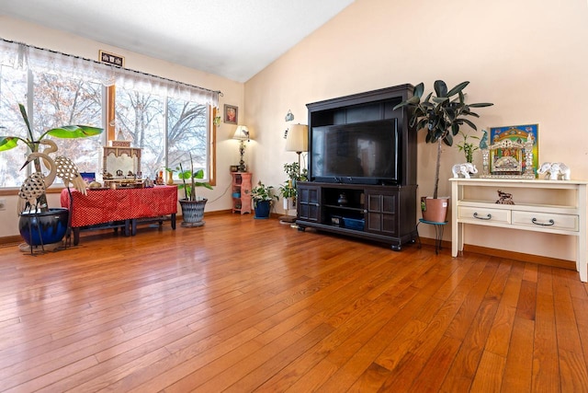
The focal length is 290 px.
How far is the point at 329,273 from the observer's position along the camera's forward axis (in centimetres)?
243

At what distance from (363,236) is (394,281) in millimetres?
1181

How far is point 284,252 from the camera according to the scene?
3.07 m

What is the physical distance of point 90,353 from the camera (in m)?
1.33

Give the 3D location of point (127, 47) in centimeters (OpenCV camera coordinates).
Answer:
(-240, -215, 418)

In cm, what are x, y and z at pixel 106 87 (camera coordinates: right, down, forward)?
(-265, -153, 409)

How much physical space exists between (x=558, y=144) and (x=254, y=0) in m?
3.68

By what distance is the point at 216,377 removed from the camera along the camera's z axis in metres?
1.17

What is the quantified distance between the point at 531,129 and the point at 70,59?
527cm

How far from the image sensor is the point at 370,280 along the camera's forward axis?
2.29 m

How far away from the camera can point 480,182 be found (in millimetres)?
2730

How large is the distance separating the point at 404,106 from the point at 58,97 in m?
4.31

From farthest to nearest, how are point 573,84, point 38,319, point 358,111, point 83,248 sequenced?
point 358,111 > point 83,248 > point 573,84 > point 38,319

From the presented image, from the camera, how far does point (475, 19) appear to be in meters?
3.07

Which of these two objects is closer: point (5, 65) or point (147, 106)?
point (5, 65)

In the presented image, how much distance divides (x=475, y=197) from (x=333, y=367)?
270 centimetres

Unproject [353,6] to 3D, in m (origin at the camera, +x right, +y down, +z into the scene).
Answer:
(0.83, -2.66, 4.08)

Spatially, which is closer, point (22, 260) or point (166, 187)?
point (22, 260)

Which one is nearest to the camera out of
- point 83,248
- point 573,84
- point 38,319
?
point 38,319

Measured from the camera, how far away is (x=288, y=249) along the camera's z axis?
3186 millimetres

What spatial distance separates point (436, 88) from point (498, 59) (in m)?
0.68

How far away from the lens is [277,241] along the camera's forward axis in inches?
140

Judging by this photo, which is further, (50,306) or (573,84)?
(573,84)
